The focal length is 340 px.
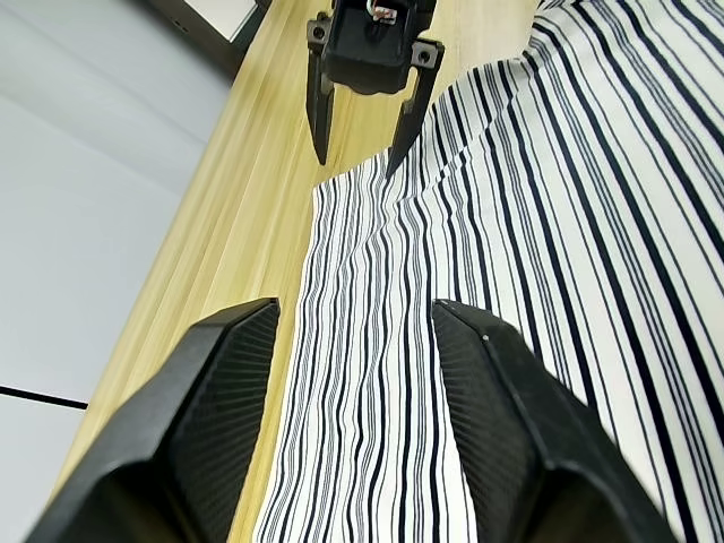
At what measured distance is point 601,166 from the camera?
17.2 centimetres

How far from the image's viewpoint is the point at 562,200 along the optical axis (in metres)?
0.179

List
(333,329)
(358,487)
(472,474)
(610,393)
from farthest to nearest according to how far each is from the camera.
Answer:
(333,329) → (358,487) → (610,393) → (472,474)

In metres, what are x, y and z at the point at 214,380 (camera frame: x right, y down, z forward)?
(-0.028, 0.017, 0.064)

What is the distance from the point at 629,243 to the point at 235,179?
60.0 cm

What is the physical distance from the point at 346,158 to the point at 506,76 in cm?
17.0

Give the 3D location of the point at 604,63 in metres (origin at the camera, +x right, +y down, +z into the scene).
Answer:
(0.137, -0.130, 0.195)

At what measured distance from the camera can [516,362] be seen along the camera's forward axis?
0.064 m

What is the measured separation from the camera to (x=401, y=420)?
0.642ft

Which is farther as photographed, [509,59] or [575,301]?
[509,59]

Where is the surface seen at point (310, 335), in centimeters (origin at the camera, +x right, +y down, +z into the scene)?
(-4.6, 3.7, 28.5)

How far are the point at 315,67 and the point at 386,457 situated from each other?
254 mm

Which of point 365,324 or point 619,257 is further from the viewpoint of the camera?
point 365,324

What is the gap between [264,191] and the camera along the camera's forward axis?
0.492 meters

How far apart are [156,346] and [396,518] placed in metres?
0.503

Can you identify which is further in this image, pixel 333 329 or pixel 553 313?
pixel 333 329

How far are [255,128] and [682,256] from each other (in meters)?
0.682

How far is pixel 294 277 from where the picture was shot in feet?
1.118

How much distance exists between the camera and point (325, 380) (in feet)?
0.827

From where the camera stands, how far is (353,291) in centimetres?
27.0

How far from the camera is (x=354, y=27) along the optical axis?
0.210 metres

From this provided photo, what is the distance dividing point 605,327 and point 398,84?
7.26 inches

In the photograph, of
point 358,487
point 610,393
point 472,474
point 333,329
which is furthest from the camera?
point 333,329
